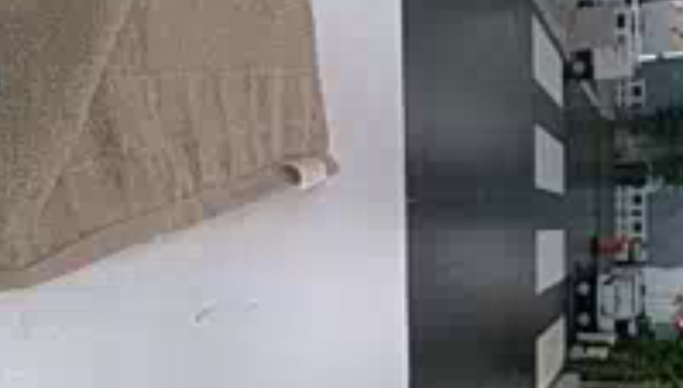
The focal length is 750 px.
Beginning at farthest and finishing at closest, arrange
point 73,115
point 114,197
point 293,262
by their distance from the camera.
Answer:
point 293,262 > point 114,197 > point 73,115

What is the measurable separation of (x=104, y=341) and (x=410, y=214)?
123.88 inches

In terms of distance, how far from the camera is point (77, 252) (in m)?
0.270

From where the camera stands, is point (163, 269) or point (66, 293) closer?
point (66, 293)

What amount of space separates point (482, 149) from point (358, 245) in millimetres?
4312

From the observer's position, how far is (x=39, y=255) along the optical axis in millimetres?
253

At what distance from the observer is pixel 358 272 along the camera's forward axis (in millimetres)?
554

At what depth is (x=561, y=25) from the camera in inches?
305.46

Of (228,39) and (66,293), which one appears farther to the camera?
(228,39)

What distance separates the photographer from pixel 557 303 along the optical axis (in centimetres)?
779.1

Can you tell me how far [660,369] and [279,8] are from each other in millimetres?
8841

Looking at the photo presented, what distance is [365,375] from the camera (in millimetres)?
562

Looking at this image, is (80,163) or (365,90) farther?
(365,90)

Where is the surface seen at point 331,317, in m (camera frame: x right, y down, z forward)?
(-0.008, 0.085, 0.507)

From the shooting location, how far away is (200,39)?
1.188ft

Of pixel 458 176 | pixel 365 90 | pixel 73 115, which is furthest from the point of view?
pixel 458 176

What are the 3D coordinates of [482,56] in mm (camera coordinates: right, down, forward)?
(867, -851, 4834)

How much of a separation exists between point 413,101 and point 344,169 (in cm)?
301.0

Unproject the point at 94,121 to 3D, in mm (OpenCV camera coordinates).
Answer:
(-97, -28, 288)

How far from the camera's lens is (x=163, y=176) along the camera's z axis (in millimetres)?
327

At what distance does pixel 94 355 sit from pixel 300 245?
0.193 m

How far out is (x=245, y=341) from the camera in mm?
403

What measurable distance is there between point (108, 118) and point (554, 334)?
7579 mm
